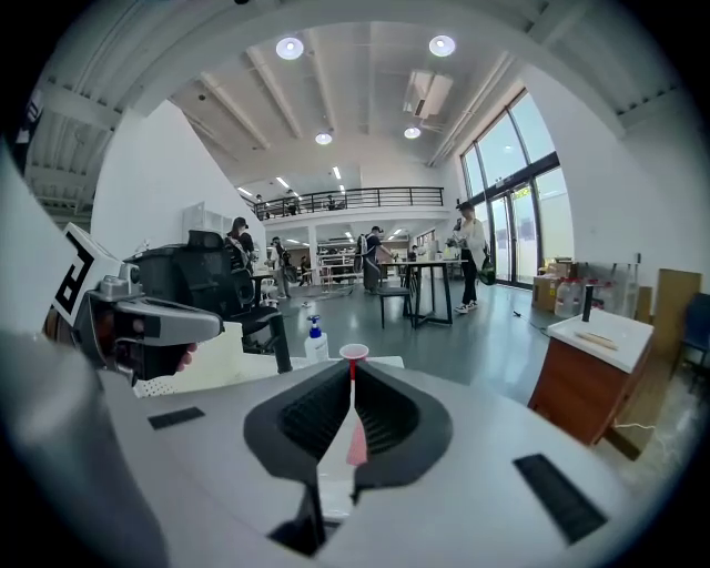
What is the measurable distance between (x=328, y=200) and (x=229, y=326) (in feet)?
21.91

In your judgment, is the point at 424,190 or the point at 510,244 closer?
the point at 510,244

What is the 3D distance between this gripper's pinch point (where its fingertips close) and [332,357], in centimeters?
143.7

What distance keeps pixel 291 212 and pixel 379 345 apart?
6420 millimetres

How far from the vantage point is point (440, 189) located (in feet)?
17.66

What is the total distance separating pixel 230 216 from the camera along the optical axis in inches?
115.30

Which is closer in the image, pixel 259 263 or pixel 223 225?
pixel 223 225

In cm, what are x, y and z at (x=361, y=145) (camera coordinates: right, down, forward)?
(16.5, -505.8, 523.9)

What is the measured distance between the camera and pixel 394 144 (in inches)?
201.45

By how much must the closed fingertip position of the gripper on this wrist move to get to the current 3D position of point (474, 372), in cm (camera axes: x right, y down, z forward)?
(83.6, 58.9, 84.5)

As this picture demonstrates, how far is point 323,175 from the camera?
599.0 cm

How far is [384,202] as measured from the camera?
5.82 meters

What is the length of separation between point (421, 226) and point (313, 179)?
472.8cm

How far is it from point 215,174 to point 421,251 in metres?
4.02

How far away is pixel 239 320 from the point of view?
1052 mm

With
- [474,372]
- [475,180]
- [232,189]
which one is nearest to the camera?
[474,372]

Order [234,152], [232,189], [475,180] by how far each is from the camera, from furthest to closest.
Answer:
1. [234,152]
2. [475,180]
3. [232,189]

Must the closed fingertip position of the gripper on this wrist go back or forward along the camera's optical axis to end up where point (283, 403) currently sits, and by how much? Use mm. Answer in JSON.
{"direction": "back", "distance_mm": 50}

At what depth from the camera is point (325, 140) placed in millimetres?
4307

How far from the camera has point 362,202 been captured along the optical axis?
589.0cm

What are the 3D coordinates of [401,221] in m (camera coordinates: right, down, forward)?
(1.659, -2.249, 5.951)

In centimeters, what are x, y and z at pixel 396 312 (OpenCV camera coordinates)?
(59.6, 46.3, 243.8)

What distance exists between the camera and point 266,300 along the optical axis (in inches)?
131.37

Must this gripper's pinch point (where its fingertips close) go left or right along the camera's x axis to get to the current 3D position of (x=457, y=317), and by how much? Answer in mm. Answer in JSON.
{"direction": "right", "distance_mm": 1321}

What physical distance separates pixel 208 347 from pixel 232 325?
15.0 cm

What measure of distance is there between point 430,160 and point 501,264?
4450 mm

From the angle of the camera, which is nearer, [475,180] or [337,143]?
[475,180]
